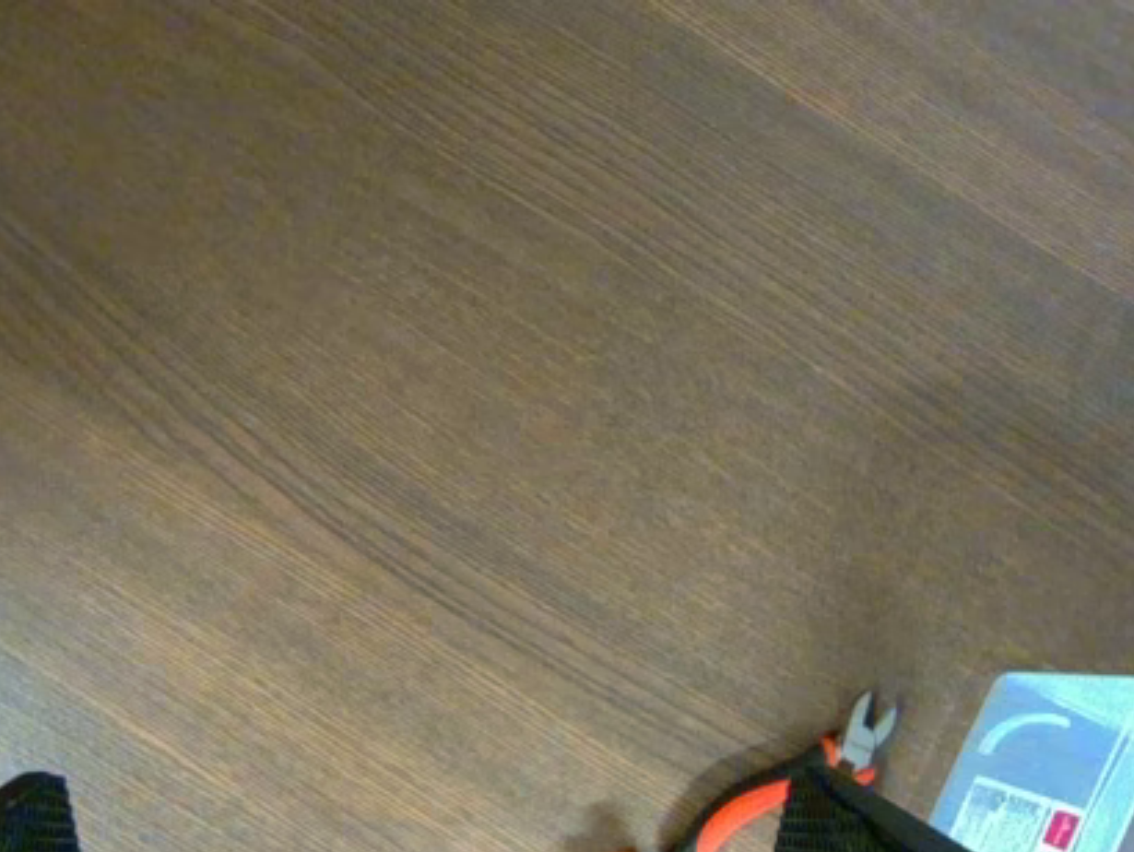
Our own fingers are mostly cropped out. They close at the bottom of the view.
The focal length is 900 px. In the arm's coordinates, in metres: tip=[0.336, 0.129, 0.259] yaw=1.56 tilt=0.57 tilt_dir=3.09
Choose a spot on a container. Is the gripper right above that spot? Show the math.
Container: pixel (1129, 792)
Going straight down, the gripper lands at: (416, 657)
Gap right in the image ≈ 0.219 m
Gap up in the image ≈ -0.035 m
Image right, in the arm's axes = (cos(yaw), sin(yaw)) = (cos(1.56), sin(1.56)) = (0.011, 1.000)
Image up, in the arm's axes = (-sin(yaw), cos(yaw)) = (-1.000, 0.011)
Move = gap right · image right + gap up · image up = 0.219 · (0.011, 1.000) + (-0.035) · (-1.000, 0.011) = (0.037, 0.219) m
Goal = tip + move = (0.336, 0.129) + (0.037, 0.219) = (0.373, 0.348) m
Distance to move = √(0.037² + 0.219²) = 0.222 m
Lined up (within 0.02 m)? 0.222 ≥ 0.02, so no
